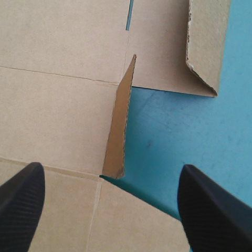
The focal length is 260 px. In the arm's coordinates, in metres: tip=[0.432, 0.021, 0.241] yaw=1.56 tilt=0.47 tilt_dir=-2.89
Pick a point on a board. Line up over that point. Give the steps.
Board: at (31, 94)
Spot straight below the gripper: (127, 157)
Offset right in the picture: about -0.111 m
Offset up in the picture: about 0.068 m
Picture right, in the arm's axes = (cos(yaw), sin(yaw)) = (cos(1.56), sin(1.56)) = (0.011, 1.000)
Picture up, in the arm's axes = (-sin(yaw), cos(yaw)) = (-1.000, 0.011)
Move = offset right * picture right + offset up * picture up = -0.111 * (0.011, 1.000) + 0.068 * (-1.000, 0.011) = (-0.069, -0.110) m
New position = tip + move = (0.432, 0.021) + (-0.069, -0.110) = (0.363, -0.089) m
Distance to move = sqrt((-0.069)^2 + (-0.110)^2) = 0.130 m
Lined up already (within 0.02 m)? 0.130 >= 0.02, so no
